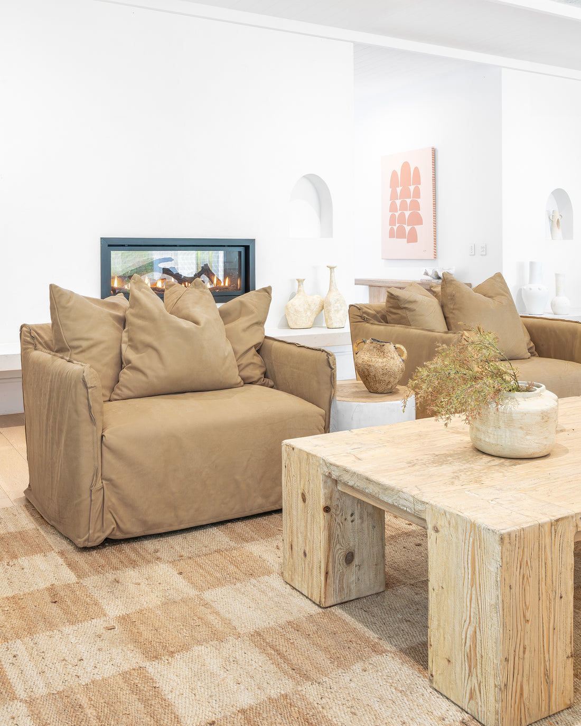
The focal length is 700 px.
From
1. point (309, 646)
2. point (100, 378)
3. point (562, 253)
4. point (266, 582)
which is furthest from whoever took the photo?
point (562, 253)

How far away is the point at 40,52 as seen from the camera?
4.45m

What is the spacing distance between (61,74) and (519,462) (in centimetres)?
401

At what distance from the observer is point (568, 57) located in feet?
21.2

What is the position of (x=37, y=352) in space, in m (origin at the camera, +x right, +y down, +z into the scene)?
(-0.97, -0.04, 2.67)

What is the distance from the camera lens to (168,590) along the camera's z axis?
2098mm

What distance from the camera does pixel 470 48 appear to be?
20.0 feet

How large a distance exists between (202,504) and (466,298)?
75.0 inches

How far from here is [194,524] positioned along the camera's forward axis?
2.54m

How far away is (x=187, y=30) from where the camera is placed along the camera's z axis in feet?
16.1

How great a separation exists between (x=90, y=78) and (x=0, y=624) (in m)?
3.79

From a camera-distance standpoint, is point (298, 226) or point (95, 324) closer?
point (95, 324)

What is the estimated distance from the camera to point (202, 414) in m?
2.55

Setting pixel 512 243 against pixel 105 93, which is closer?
pixel 105 93

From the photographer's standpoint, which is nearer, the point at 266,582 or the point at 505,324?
the point at 266,582

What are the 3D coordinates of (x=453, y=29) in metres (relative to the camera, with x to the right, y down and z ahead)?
(1.31, -2.67, 5.59)

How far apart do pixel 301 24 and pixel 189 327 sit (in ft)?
11.7

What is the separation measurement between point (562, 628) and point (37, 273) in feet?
13.0

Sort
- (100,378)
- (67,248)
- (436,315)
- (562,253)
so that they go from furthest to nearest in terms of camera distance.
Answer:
(562,253)
(67,248)
(436,315)
(100,378)

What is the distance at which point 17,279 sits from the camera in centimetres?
451

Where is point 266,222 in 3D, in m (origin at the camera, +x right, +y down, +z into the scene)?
(-0.18, -1.08, 5.37)

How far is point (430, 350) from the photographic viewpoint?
3.44 metres

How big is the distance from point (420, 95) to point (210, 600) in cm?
634
